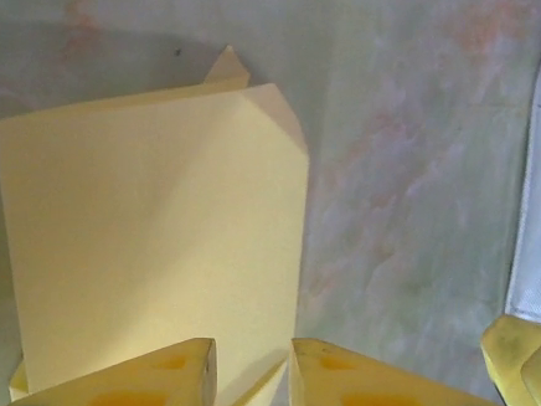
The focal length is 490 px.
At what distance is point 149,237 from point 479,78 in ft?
0.785

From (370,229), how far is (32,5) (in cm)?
15.9

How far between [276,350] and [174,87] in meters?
0.098

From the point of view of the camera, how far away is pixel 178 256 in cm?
12.8

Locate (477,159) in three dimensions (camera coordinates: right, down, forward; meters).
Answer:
(0.126, -0.027, 0.301)

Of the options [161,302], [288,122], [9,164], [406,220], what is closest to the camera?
[9,164]

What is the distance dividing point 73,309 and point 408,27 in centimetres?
17.9

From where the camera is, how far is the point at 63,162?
0.101m

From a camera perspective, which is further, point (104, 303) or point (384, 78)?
point (384, 78)

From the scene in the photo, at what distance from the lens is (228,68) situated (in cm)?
13.8

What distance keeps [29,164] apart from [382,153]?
0.151 meters

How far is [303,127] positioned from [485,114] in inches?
7.17

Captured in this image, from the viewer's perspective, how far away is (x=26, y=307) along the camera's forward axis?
10.2 centimetres

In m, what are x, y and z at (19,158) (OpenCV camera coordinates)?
(-0.051, -0.009, 0.095)

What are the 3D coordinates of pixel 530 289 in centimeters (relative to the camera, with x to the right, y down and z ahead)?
(19.6, 6.5, 37.8)

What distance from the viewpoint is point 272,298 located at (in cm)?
16.4

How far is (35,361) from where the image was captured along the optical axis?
105 mm

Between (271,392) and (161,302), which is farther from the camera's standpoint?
(271,392)

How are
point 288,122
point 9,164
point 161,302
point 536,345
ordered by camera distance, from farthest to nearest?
1. point 536,345
2. point 288,122
3. point 161,302
4. point 9,164

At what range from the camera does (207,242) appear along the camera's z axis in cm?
13.5

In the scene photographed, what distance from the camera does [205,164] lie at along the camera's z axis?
12.9 centimetres

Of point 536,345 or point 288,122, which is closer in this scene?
point 288,122

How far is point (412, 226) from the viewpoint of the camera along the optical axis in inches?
9.64
